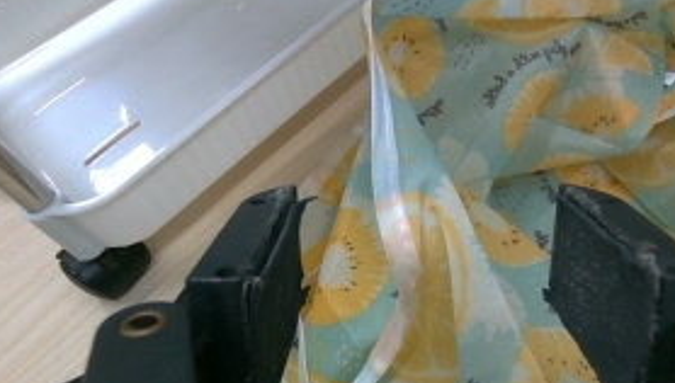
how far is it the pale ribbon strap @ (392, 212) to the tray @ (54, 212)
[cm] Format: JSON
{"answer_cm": 15.4}

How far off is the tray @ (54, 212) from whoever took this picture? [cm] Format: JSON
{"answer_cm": 21.9}

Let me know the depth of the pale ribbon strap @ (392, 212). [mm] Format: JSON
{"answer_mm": 130}

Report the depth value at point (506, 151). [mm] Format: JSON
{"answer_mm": 227}

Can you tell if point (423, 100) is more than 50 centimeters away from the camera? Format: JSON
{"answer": false}

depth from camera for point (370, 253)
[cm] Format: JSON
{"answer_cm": 19.2}

